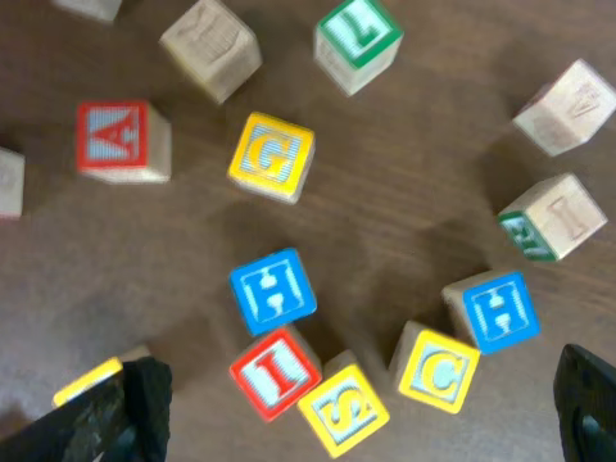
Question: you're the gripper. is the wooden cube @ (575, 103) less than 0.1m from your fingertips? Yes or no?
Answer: No

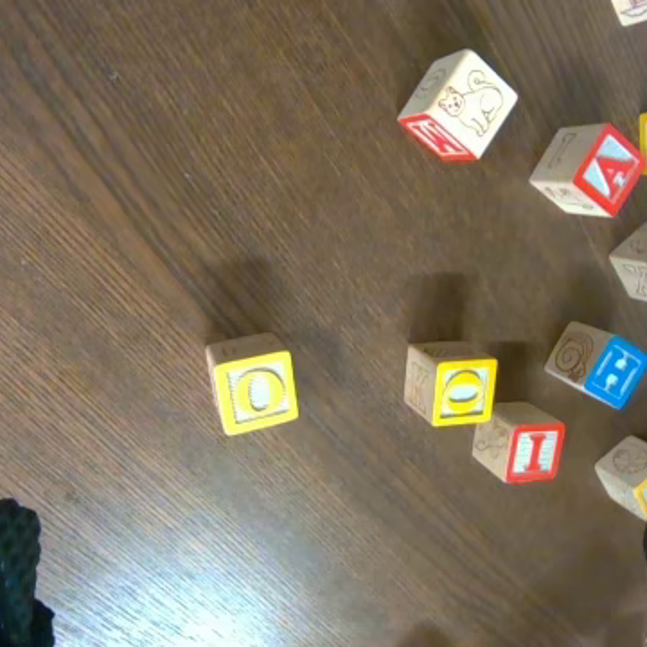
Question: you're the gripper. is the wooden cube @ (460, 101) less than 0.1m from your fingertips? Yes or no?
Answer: No

